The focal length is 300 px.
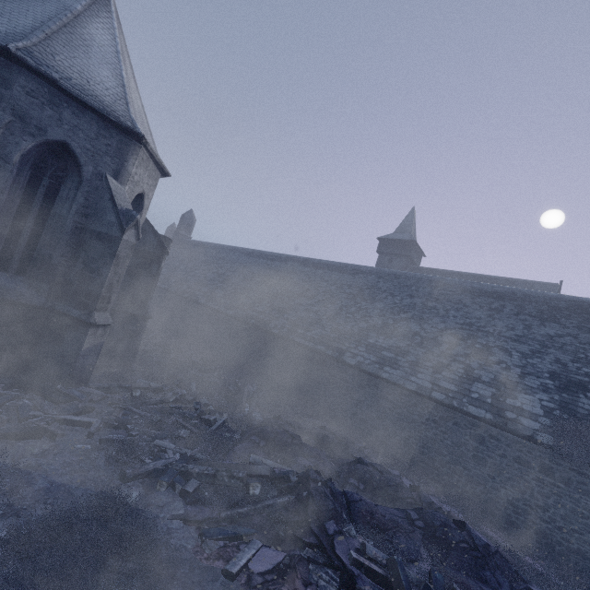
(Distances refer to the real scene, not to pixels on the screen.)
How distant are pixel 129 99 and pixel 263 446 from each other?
425 inches

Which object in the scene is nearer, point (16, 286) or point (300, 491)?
point (300, 491)

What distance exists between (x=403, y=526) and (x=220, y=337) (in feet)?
48.0

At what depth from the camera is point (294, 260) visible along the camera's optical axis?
83.1 feet

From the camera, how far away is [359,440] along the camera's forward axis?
39.3 ft

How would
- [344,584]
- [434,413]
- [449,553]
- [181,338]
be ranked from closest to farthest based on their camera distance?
1. [344,584]
2. [449,553]
3. [434,413]
4. [181,338]

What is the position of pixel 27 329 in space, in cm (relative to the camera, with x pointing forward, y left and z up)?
(757, 688, -89)

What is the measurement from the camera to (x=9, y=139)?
6.60 metres

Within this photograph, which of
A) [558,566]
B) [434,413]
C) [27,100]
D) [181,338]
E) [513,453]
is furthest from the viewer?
[181,338]

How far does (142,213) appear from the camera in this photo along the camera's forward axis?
10445 mm

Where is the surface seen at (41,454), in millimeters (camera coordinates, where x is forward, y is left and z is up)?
(5680, 4890, -3079)

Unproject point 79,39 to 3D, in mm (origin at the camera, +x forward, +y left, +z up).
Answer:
(7984, 5826, 6924)

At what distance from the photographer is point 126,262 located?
27.1ft

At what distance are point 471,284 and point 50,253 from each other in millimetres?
18740

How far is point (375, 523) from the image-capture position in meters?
6.34

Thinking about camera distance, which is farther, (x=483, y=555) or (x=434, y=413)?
(x=434, y=413)

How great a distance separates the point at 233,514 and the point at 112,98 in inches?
423

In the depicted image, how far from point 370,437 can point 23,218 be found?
43.4ft

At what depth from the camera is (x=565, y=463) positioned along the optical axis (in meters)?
8.41

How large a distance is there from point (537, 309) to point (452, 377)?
20.9 feet

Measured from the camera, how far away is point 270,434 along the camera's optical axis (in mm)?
8391

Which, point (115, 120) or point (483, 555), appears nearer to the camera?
point (483, 555)

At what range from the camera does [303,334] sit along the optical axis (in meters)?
15.5
